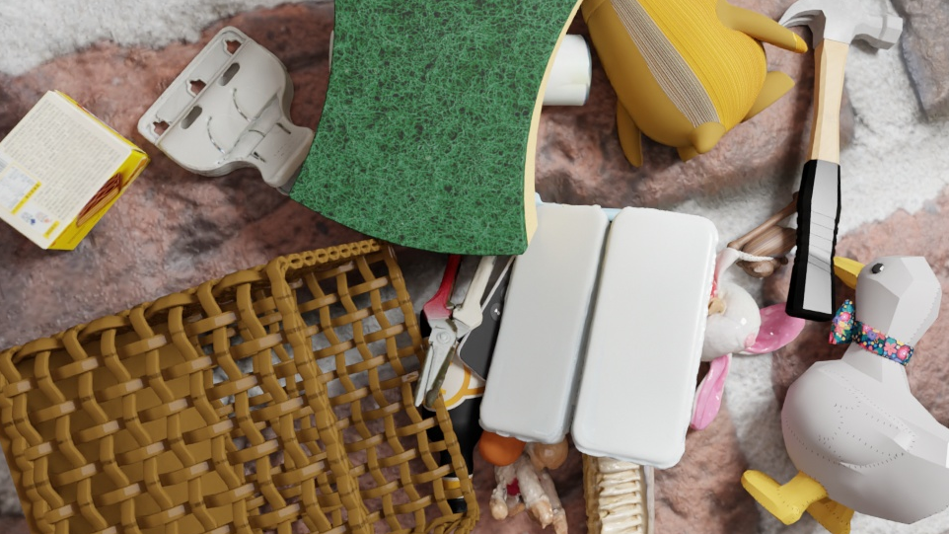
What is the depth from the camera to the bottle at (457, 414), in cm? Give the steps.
Edges: (422, 314), (462, 512)
Physical span across the view: about 18.0 cm
Span in pixels = sqrt((462 - 422)^2 + (512 - 314)^2) = 202 px
Focal length: about 910 px
Distance = focal length * physical span / span in pixels = 910 * 18.0 / 202 = 81.1 cm
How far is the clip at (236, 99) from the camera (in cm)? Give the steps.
Edges: (180, 73), (298, 172)
Physical span across the view: about 13.5 cm
Span in pixels = sqrt((298 - 180)^2 + (172 - 73)^2) = 154 px
Distance = focal length * physical span / span in pixels = 910 * 13.5 / 154 = 79.8 cm
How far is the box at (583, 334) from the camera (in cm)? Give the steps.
Edges: (630, 206), (586, 455)
Physical span across the view: about 20.9 cm
Span in pixels = sqrt((630 - 586)^2 + (455 - 206)^2) = 253 px
Distance = focal length * physical span / span in pixels = 910 * 20.9 / 253 = 75.2 cm
